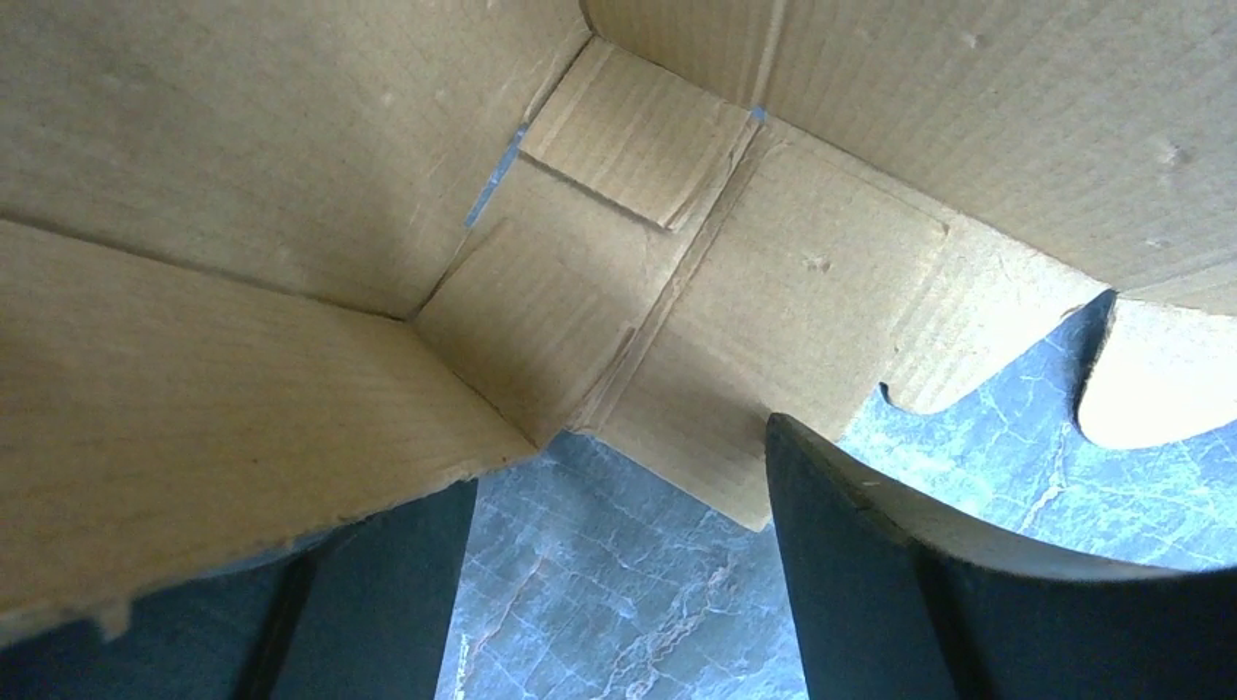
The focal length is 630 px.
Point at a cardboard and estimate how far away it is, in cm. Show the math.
Location: (633, 131)
Opposite edges: (553, 93), (715, 174)
Size in pixels = sqrt((715 - 553)^2 + (174 - 93)^2) = 181 px
Real size ≈ 4.6 cm
Depth = focal length * real size / size in pixels = 630 * 4.6 / 181 = 16.0 cm
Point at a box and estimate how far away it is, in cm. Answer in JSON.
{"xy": [813, 196], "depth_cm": 15.4}
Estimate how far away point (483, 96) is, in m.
0.138
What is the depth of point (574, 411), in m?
0.158
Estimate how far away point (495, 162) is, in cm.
15.8
